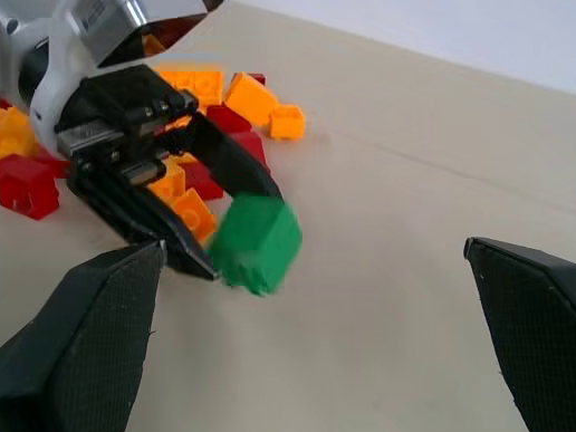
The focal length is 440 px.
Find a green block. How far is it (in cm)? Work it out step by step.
Position in the image: (253, 248)
Edge pixels: (234, 285), (279, 199)
Apparent size = sqrt((279 - 234)^2 + (285 - 199)^2) = 97 px
Real size: about 5.0 cm
Depth = focal length * real size / apparent size = 440 * 5.0 / 97 = 22.7 cm
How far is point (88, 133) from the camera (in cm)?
19.0
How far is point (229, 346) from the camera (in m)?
0.226
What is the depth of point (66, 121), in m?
0.199
